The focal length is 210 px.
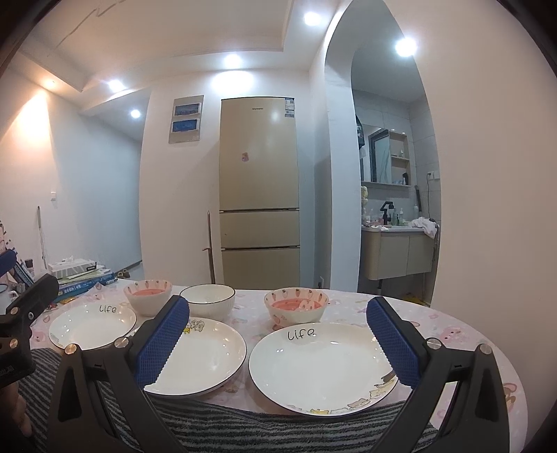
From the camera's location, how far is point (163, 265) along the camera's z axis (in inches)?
70.79

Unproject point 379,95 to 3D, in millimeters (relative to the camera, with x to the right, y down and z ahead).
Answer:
(1142, -1584, 1846)

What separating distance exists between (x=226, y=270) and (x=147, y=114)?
1.79 meters

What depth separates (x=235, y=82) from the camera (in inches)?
66.33

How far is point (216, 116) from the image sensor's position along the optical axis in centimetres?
171.4

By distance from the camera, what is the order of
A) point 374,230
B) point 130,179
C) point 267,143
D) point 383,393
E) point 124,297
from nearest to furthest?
1. point 383,393
2. point 124,297
3. point 267,143
4. point 374,230
5. point 130,179

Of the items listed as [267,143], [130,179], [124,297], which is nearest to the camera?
[124,297]

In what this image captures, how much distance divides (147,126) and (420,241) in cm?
279.8

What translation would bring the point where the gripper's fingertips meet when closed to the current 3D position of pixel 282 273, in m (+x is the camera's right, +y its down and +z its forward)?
(0.026, 0.213, 1.274)

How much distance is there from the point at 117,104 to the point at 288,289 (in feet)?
9.57

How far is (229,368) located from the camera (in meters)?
0.24

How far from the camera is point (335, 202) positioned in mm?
1470

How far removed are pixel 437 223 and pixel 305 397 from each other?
76.97 inches

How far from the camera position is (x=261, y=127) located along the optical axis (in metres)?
1.30

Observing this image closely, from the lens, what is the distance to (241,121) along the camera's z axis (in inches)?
50.40

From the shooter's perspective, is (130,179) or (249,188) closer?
(249,188)

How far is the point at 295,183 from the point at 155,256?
1.45m

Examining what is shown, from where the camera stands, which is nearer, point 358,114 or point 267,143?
point 267,143

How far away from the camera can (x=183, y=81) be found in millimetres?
1625

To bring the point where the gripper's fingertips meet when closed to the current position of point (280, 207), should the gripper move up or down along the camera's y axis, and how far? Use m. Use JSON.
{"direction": "up", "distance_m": 0.211}

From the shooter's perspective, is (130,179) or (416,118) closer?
(416,118)

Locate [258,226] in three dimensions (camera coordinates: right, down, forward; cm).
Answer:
(-12.7, -5.7, 136.2)

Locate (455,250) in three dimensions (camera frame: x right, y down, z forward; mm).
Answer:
(492, 42, 443)

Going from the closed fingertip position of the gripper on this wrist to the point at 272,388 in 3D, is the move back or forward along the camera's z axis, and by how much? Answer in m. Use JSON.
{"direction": "forward", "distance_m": 0.091}

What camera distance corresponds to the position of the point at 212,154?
1751mm

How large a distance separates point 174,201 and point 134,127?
201.9 centimetres

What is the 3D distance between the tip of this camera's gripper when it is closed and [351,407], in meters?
0.17
